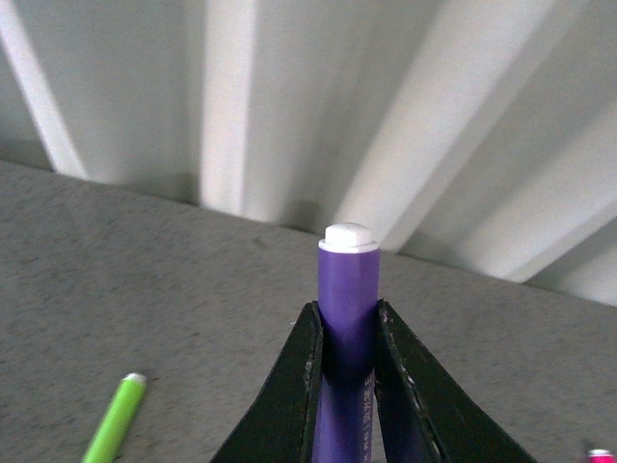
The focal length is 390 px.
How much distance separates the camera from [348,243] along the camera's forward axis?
90 millimetres

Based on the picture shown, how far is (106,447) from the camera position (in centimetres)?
24.1

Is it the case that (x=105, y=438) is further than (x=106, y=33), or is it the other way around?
(x=106, y=33)

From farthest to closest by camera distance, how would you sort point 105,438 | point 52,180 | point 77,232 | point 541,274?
point 541,274
point 52,180
point 77,232
point 105,438

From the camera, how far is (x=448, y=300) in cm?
39.3

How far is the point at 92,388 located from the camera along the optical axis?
26.7 cm

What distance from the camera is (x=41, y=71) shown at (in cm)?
26.7

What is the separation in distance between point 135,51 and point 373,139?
19.6 centimetres

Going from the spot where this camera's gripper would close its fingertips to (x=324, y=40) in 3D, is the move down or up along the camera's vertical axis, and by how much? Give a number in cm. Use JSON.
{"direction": "up", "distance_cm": 14.8}

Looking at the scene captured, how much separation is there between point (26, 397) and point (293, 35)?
0.293 meters

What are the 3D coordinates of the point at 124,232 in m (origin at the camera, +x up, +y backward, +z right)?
(0.004, -0.350, -0.167)

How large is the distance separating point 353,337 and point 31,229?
0.349 m

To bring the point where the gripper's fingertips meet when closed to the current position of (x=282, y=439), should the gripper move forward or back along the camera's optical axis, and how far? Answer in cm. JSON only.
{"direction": "back", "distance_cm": 4.3}

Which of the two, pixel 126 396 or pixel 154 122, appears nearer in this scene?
pixel 126 396

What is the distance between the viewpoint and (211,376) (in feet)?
0.959

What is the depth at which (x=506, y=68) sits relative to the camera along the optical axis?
0.231m

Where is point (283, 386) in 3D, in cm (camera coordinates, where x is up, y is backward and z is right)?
(-2.7, -6.9, -0.4)

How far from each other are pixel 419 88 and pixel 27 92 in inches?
11.87

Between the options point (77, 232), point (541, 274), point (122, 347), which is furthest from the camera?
point (541, 274)

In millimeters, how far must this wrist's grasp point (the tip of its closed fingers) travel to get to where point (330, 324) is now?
11

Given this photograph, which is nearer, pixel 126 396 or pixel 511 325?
pixel 126 396

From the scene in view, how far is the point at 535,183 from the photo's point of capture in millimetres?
350

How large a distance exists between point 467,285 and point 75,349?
36.7 cm

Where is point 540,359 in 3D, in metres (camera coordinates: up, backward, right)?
(-0.121, -0.377, 0.230)

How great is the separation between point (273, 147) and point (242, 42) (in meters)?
0.092

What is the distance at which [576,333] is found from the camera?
1.344ft

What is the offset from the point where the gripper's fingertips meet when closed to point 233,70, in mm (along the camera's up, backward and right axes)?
(131, -152, -58)
